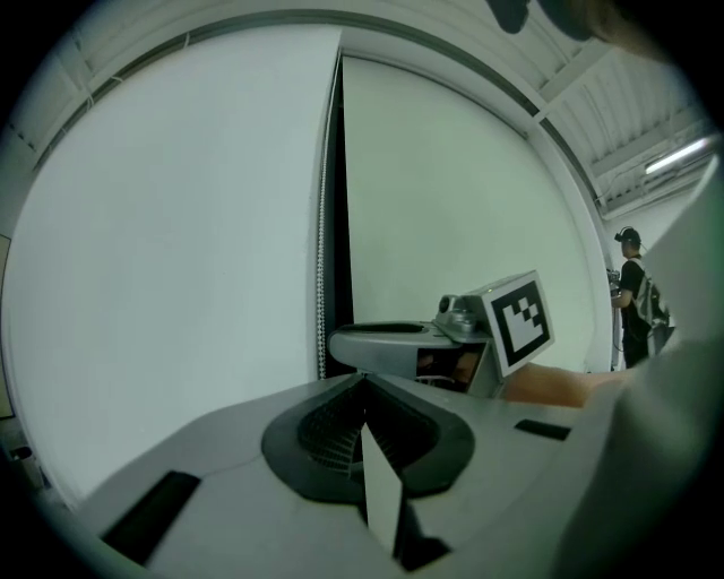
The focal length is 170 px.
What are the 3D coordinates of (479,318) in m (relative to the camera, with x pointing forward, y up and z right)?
(0.121, -0.023, 0.096)

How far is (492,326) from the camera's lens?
106mm

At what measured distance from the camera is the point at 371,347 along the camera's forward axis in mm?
138

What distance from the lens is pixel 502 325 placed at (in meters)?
0.104

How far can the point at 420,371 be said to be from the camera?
133 mm

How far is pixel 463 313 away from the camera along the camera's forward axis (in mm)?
136

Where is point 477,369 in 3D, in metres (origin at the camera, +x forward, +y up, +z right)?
(0.107, -0.060, 0.089)

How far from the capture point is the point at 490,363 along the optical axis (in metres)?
0.105

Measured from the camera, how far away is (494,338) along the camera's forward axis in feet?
0.340

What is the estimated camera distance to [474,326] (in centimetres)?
12.5

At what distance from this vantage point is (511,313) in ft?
0.343
